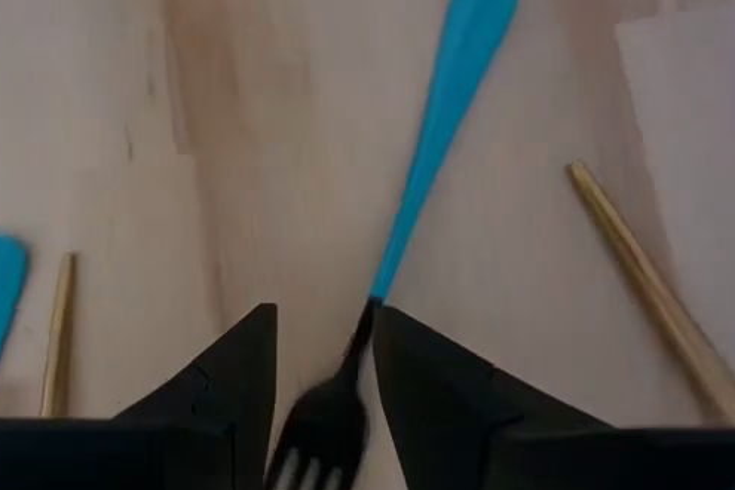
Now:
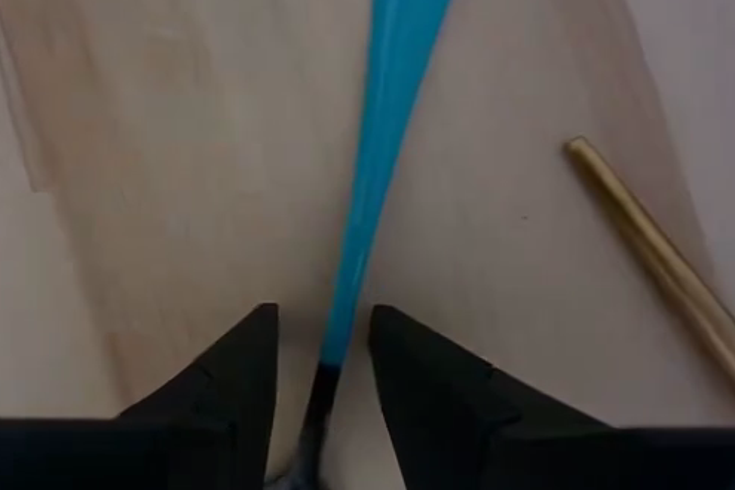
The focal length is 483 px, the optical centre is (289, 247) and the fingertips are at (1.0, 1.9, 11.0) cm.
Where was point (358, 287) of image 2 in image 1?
[401, 252]
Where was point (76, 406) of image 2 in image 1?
[184, 319]
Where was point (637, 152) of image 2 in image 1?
[620, 178]
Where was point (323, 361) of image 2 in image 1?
[372, 294]
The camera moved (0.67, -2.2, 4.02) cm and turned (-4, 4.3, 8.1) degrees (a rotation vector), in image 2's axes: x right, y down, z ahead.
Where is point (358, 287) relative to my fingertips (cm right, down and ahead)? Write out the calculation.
In image 1: (401, 252)
Lens distortion: small
Corrected for the turn = (401, 252) rotated by (4, -4.3, -8.1) degrees = (361, 205)
Parallax in y = 205 − 287 = -82 px
Pixels from centre = 205 − 247 = -42 px
Depth = (focal length × move down − pixels from centre × move ahead) / parallax = (483 × (-2.2) − (-42) × 4.02) / (-82) = (-1062.6 − (-168.84)) / (-82) = -893.76 / (-82) = 10.9 cm
Right of the camera = (x − centre x) × depth / focal length = (358 − 289) × 10.9 / 483 = 1.6 cm
Down from the camera = (y − centre y) × depth / focal length = (287 − 247) × 10.9 / 483 = 0.9 cm
Offset = (right, down, depth) − fingertips = (1.6, 0.9, 10.9) − (1.0, 1.9, 11.0) = (0.6, -1.0, -0.1) cm
Between the fingers? yes
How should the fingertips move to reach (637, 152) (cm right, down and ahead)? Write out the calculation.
In image 1: (620, 178)
Lens distortion: small
Corrected for the turn = (620, 178) rotated by (4, -4.3, -8.1) degrees = (559, 105)
Parallax in x = 559 − 637 = -78 px
Pixels from centre = 559 − 289 = 270 px
Depth = (focal length × move right − pixels from centre × move ahead) / parallax = (483 × 0.67 − 270 × 4.02) / (-78) = (323.61 − 1085.4) / (-78) = -761.79 / (-78) = 9.8 cm
Right of the camera = (x − centre x) × depth / focal length = (637 − 289) × 9.8 / 483 = 7.1 cm
Down from the camera = (y − centre y) × depth / focal length = (152 − 247) × 9.8 / 483 = -1.9 cm
Offset = (right, down, depth) − fingertips = (7.1, -1.9, 9.8) − (1.0, 1.9, 11.0) = (6.1, -3.8, -1.2) cm
Between the fingers? no
